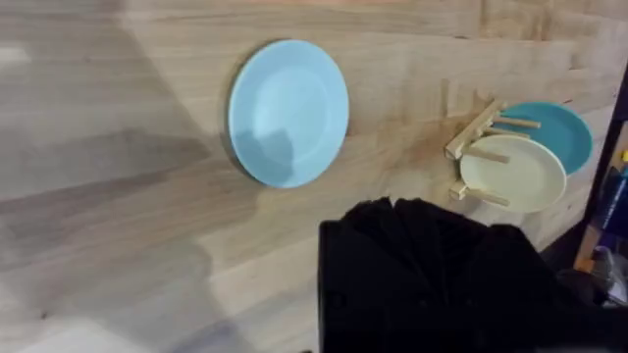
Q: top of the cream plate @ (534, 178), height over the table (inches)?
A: 5 inches.
